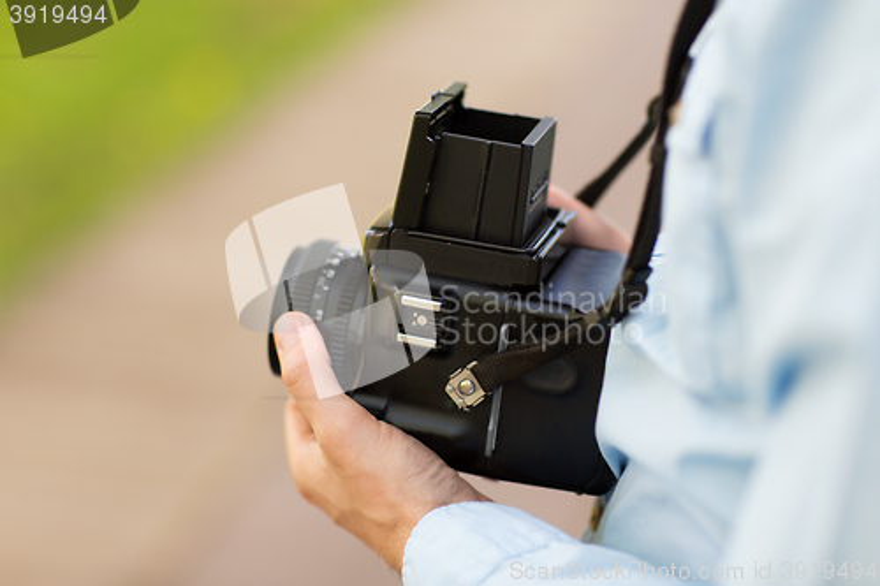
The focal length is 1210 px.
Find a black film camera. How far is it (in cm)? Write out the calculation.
Location: (467, 303)
Edges: (418, 113), (516, 479)
Size in pixels = √((516 - 418)² + (479 - 113)²) = 379 px
Actual size ≈ 17.1 cm
Depth = focal length × actual size / size in pixels = 1210 × 17.1 / 379 = 54.6 cm
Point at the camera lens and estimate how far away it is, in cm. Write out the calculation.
Location: (328, 301)
Edges: (314, 243), (347, 388)
Size in pixels = √((347 - 314)² + (388 - 243)²) = 149 px
Actual size ≈ 7.0 cm
Depth = focal length × actual size / size in pixels = 1210 × 7.0 / 149 = 56.8 cm
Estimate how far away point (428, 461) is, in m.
0.55
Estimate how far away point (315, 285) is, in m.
0.57
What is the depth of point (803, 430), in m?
0.37
